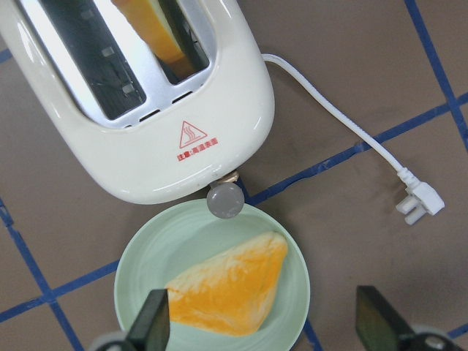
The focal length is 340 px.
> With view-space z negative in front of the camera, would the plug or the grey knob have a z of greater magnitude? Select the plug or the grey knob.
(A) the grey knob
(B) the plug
B
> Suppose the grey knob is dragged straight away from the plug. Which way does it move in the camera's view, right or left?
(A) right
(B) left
B
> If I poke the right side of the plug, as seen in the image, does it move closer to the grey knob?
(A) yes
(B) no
A
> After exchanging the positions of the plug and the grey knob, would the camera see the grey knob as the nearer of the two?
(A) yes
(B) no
B
